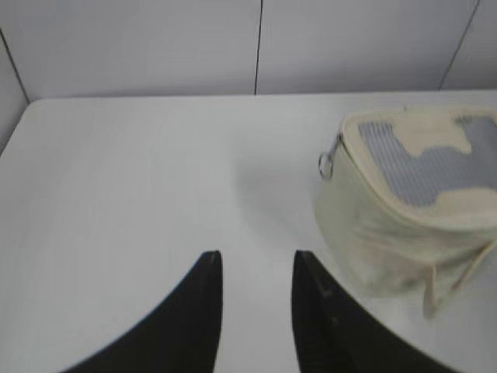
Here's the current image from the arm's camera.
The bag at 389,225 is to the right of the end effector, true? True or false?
True.

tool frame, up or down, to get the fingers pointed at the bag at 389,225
Down.

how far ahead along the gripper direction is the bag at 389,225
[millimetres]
202 mm.

